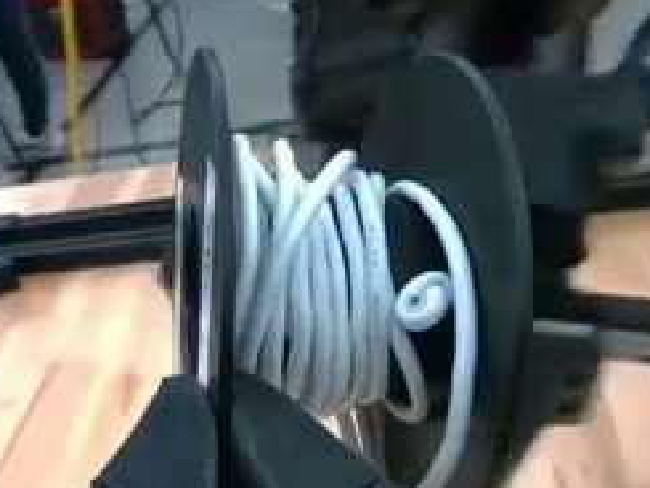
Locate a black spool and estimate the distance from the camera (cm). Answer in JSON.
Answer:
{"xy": [494, 205], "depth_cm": 12.2}

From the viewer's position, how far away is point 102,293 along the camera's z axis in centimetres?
68.8

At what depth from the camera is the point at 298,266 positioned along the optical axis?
0.12 meters

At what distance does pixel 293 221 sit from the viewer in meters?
0.12

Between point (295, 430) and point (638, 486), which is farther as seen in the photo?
point (638, 486)

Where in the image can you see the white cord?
(330,285)

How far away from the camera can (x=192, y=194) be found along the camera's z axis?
0.415ft

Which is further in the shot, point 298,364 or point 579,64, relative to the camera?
point 579,64

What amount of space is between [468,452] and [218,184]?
0.159ft

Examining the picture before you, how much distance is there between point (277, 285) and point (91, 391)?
1.612 feet

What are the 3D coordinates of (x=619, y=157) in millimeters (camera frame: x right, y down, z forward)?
(69, -21, 228)

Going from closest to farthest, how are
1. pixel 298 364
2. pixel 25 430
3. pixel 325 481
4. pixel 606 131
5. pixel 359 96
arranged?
pixel 325 481 < pixel 298 364 < pixel 606 131 < pixel 25 430 < pixel 359 96

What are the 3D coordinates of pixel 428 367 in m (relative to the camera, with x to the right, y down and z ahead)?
(0.014, 0.018, 0.127)

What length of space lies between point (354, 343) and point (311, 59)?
1.598 ft

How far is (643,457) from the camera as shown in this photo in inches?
18.46

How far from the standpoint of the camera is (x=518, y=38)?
0.851ft

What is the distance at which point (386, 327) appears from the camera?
12.7 cm

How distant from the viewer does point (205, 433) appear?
0.269ft
